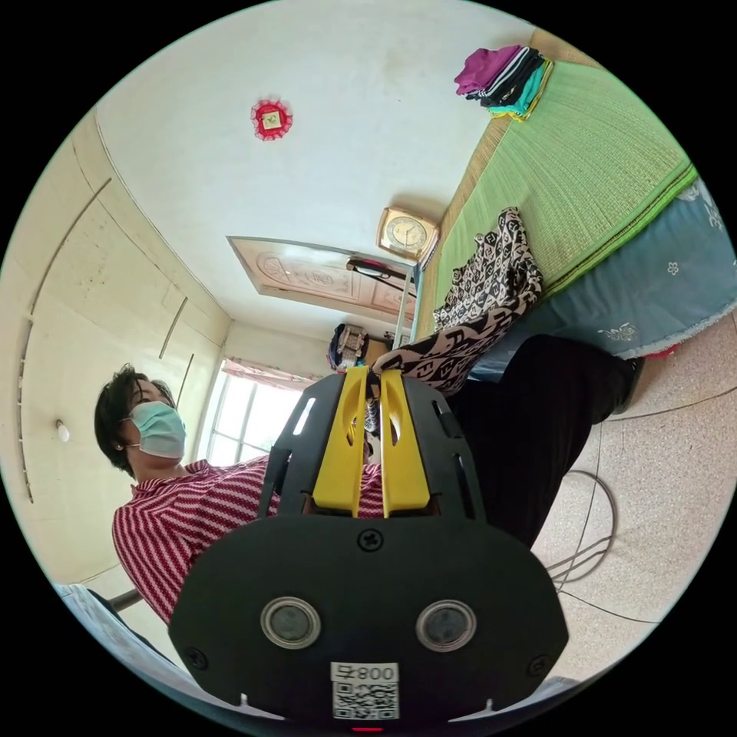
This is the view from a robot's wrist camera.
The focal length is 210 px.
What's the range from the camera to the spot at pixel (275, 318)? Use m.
Approximately 3.032 m
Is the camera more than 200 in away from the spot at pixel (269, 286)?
No
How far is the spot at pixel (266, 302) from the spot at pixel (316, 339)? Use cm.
Approximately 103.3 cm
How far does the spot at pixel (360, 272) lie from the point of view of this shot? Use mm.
Approximately 1662 mm
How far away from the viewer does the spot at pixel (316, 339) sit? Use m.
Approximately 3.394 m
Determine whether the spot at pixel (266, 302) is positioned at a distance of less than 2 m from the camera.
No
